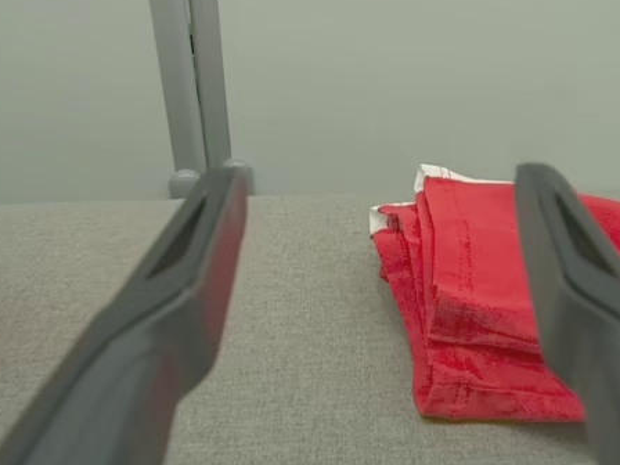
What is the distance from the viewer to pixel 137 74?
0.75m

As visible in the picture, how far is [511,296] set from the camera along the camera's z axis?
11.93 inches

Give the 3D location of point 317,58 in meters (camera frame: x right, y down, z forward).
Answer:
(0.008, -0.199, 0.761)

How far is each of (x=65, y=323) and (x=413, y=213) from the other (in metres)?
0.19

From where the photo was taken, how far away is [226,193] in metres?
0.10

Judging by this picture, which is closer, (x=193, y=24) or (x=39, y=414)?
(x=39, y=414)

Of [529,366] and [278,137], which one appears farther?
[278,137]

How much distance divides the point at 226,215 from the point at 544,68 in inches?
29.93

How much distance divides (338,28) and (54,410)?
2.358 feet

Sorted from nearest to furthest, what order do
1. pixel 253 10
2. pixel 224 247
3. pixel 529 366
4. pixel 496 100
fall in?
pixel 224 247
pixel 529 366
pixel 253 10
pixel 496 100

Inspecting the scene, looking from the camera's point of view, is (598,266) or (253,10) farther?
(253,10)

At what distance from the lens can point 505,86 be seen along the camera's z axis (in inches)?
30.89

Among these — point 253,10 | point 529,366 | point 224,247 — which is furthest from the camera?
point 253,10

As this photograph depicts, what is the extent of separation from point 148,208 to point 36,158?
1.193 feet

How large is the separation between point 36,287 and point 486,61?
56.3cm

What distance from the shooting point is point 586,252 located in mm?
88

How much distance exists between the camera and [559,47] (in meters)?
0.76

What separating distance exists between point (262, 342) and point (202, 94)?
489mm

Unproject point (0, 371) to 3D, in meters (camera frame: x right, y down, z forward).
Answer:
(-0.146, 0.064, 0.341)

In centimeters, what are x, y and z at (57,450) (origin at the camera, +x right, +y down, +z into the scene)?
(-2.3, 2.0, 6.7)

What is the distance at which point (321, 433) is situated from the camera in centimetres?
30.3

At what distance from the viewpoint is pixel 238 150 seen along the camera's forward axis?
816 mm

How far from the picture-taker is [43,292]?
0.40 metres
